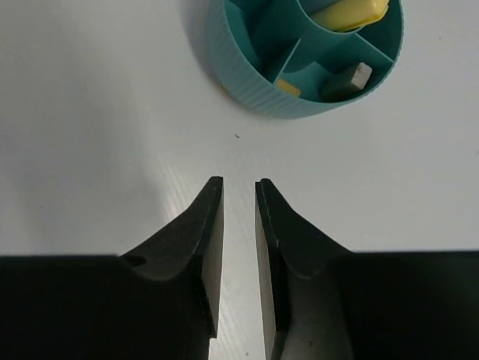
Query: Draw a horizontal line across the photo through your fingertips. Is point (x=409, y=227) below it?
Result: yes
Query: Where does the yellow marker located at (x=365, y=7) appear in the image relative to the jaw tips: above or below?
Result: above
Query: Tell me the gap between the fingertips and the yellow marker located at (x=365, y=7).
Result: 167 mm
